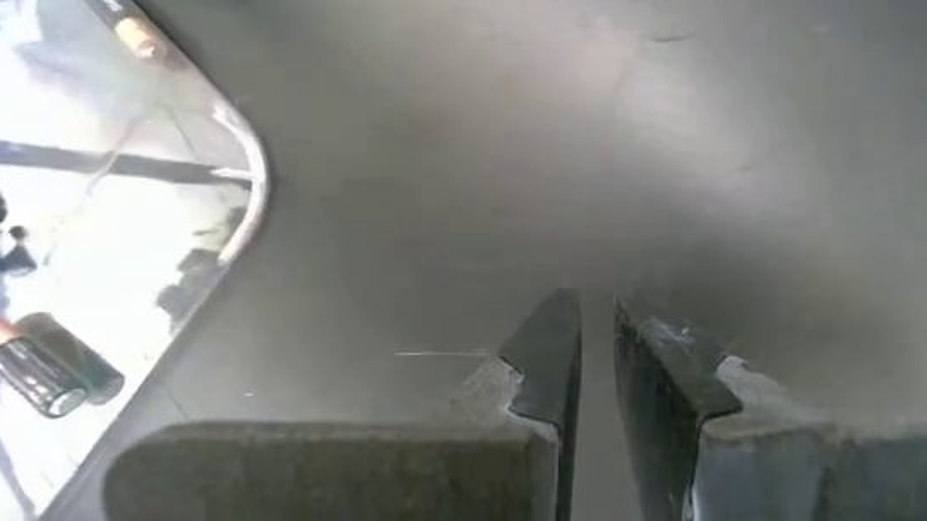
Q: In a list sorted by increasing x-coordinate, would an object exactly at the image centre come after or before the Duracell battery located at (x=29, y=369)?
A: after
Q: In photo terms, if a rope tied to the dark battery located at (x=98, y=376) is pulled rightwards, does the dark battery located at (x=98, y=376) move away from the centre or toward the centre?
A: toward the centre
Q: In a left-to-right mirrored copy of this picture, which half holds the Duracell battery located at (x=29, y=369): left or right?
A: right
